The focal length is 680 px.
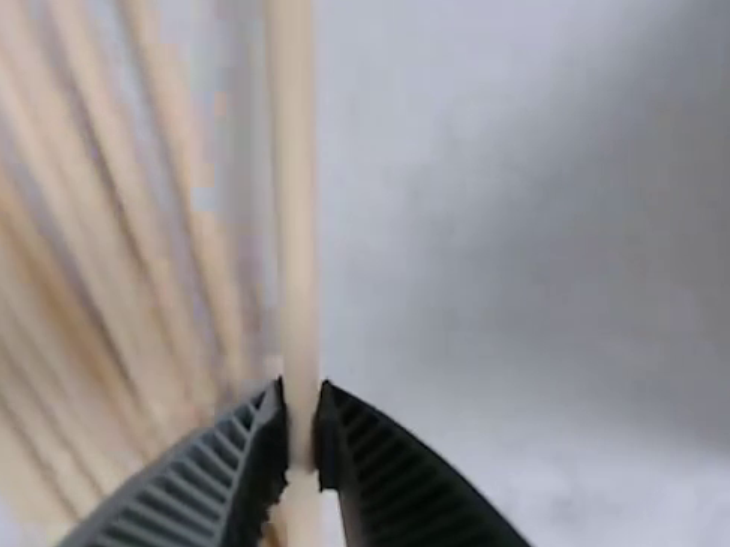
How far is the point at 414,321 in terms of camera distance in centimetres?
14.5

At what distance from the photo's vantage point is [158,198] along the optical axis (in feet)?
0.411

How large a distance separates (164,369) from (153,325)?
0.010 meters

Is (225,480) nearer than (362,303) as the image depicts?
Yes

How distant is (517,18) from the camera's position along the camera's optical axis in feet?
0.385

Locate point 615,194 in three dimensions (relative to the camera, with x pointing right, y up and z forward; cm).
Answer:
(4.8, 1.5, 13.4)

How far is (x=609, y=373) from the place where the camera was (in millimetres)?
151

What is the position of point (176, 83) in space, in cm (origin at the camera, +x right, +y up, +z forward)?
(-3.3, 3.3, 11.8)

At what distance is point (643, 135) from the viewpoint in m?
0.129

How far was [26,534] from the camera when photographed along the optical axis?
15.8 cm

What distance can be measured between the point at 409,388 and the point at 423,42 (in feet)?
0.240

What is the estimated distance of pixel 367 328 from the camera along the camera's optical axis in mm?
144

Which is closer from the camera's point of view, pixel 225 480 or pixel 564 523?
pixel 225 480

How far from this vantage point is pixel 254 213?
129 millimetres

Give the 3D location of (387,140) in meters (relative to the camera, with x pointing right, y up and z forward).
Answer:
(0.004, 0.024, 0.126)

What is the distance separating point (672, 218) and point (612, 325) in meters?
0.025

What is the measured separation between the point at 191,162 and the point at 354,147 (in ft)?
0.099

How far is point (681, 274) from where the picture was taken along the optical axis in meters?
0.142

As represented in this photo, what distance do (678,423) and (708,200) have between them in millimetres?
53

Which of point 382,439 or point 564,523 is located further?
point 564,523
